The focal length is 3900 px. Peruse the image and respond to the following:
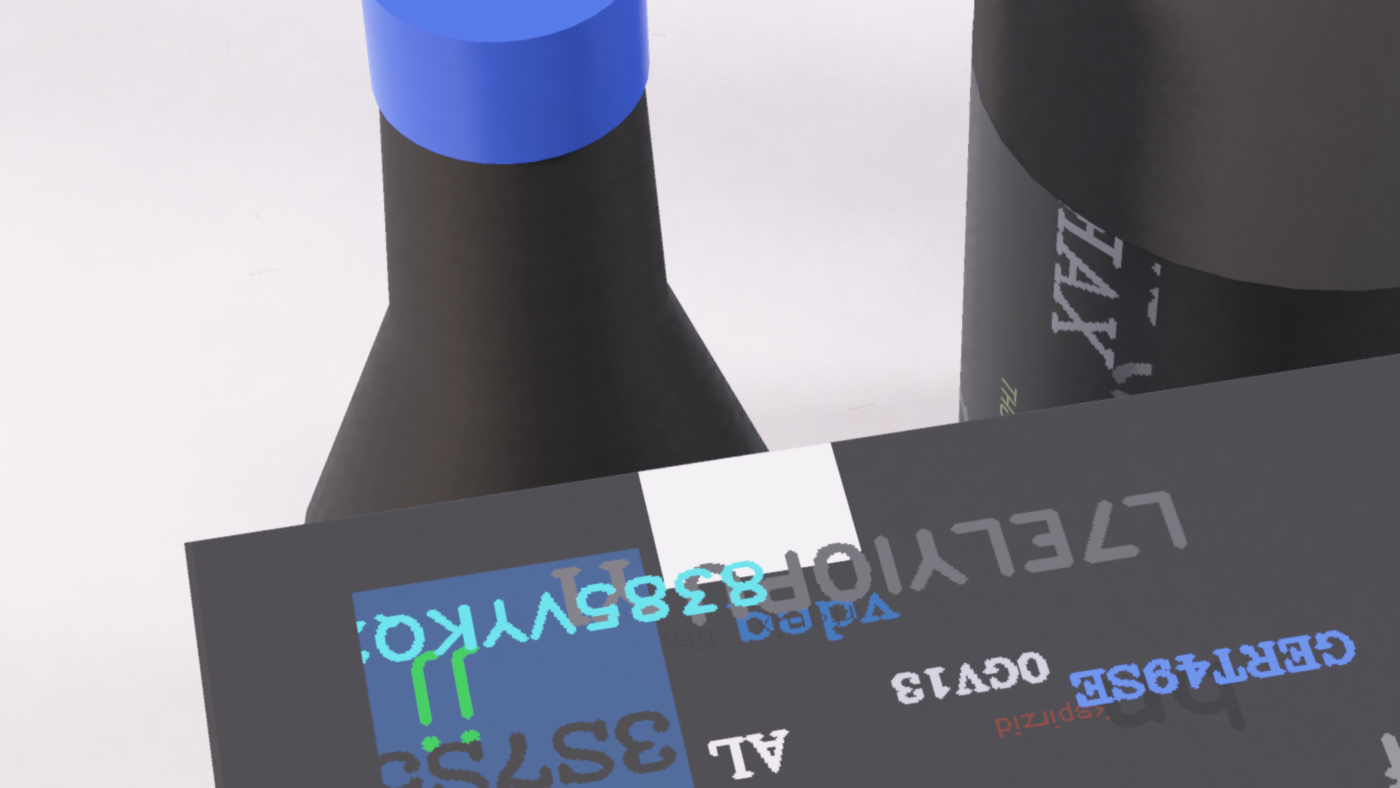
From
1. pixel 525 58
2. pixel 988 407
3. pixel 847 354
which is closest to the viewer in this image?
pixel 525 58

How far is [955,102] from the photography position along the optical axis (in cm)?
72.7

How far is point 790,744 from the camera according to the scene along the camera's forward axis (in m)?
0.353

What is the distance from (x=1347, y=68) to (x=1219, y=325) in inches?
1.81

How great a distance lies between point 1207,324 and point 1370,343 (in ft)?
0.066

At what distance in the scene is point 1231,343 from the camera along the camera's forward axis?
484 millimetres

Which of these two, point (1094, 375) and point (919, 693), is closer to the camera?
point (919, 693)

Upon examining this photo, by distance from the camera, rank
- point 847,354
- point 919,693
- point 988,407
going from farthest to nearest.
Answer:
point 847,354, point 988,407, point 919,693

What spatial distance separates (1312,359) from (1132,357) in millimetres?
24

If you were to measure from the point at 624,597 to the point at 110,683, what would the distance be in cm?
28.7

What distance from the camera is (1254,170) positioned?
46.2cm

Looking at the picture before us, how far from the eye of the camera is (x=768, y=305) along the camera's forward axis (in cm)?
69.2

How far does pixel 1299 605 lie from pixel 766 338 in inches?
12.92

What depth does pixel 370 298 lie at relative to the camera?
2.282ft

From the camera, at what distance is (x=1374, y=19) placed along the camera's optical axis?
44.2 cm

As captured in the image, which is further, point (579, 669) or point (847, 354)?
point (847, 354)

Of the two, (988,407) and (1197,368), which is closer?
(1197,368)

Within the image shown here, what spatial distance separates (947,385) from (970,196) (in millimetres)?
161

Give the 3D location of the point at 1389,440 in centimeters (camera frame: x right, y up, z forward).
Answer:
(6.7, -0.4, 37.6)

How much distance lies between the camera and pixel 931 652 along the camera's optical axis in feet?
1.180

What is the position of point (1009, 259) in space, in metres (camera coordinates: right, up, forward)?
(0.040, 0.017, 0.505)

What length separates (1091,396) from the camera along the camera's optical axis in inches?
19.85

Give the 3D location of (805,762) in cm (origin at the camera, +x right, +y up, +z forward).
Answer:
(1.0, -3.3, 35.1)
